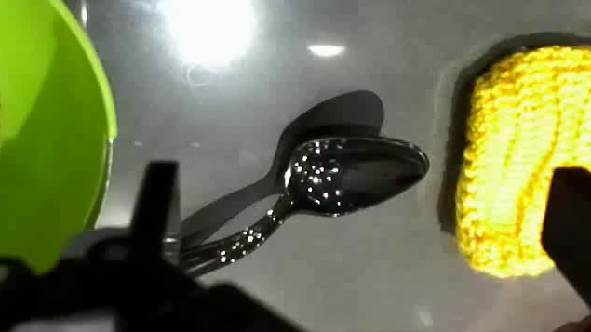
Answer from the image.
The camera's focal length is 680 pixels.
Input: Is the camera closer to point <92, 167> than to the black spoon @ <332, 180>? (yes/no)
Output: yes
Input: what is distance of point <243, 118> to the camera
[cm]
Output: around 35.6 cm
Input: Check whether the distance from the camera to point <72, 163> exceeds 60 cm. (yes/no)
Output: no
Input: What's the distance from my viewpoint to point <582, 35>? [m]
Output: around 0.401 m
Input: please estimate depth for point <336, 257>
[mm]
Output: around 425 mm
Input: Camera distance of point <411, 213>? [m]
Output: around 0.427 m
